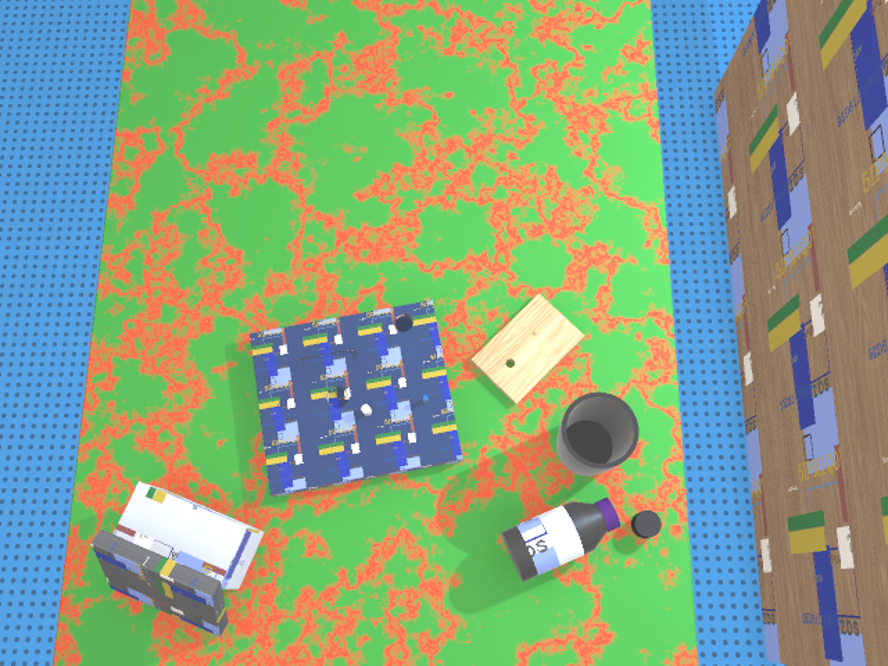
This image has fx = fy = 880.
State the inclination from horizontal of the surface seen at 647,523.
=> 0 degrees.
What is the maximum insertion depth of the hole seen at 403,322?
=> 1.8 cm.
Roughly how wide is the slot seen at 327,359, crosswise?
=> 1.1 cm.
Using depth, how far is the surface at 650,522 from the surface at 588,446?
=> 9.3 cm.
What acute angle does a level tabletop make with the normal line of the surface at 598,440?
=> 90 degrees.
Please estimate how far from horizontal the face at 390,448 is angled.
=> 0 degrees.
